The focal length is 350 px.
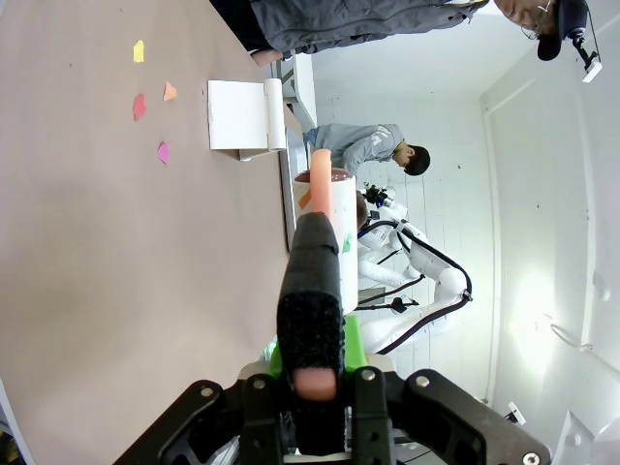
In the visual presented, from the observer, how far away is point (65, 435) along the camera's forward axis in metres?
0.168

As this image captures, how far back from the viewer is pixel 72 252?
20.4 cm

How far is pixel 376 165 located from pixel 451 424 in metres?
4.180

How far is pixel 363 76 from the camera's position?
3.570 metres

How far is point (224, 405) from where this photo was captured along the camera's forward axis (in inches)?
3.86

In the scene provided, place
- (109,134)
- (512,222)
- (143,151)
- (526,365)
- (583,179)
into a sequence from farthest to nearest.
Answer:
(512,222) > (526,365) > (583,179) > (143,151) > (109,134)

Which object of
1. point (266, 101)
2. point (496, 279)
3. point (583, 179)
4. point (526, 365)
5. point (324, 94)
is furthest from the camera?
point (324, 94)

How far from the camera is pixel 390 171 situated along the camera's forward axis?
4.036 metres

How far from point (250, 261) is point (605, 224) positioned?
227.3cm

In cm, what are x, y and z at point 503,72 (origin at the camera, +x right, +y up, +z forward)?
(192.9, 184.9, 293.9)

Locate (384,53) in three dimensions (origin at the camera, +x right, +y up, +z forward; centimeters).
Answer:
(66.0, 193.4, 302.3)

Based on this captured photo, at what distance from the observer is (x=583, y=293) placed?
198.3 cm

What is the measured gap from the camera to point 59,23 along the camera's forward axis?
6.44 inches

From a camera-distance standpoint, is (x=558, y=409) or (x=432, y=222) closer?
(x=558, y=409)

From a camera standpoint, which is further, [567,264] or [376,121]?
[376,121]

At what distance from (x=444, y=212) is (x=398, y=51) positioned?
1.904 m

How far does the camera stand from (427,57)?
2974mm

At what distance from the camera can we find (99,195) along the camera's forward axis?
236 millimetres

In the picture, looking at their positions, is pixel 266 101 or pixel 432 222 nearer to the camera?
pixel 266 101

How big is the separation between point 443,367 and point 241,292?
13.605 ft

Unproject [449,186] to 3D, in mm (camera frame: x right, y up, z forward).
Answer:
(1572, 760, 3883)

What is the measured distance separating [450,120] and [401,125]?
0.617 m

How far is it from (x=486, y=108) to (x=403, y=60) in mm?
1225
